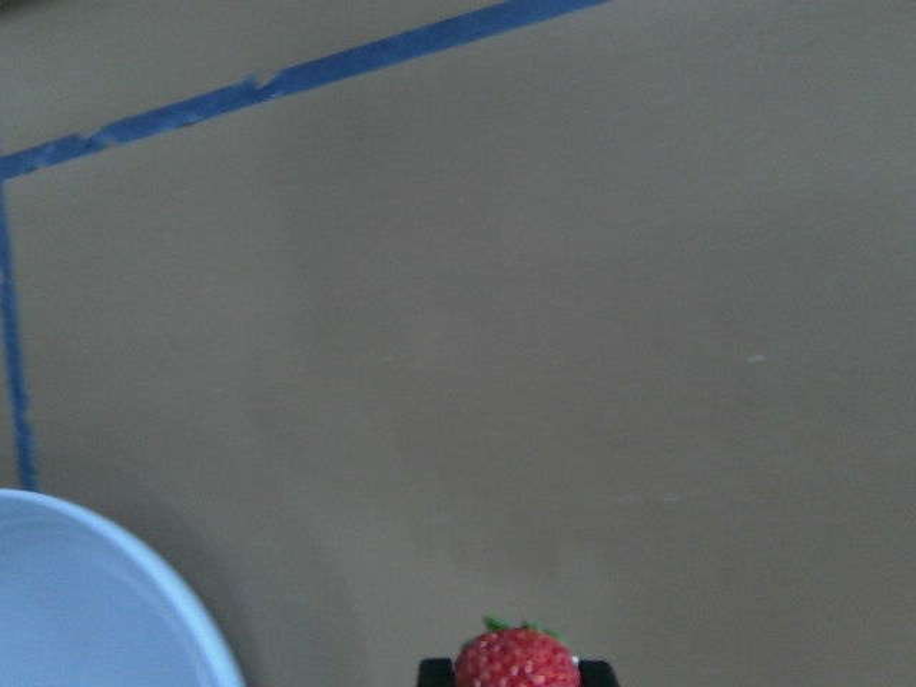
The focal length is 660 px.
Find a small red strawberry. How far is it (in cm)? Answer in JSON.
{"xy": [510, 657], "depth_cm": 14.1}
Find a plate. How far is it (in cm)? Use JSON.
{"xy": [96, 611], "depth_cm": 27.4}
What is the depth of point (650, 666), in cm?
20.9
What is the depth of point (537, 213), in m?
0.220
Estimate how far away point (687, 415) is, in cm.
20.8
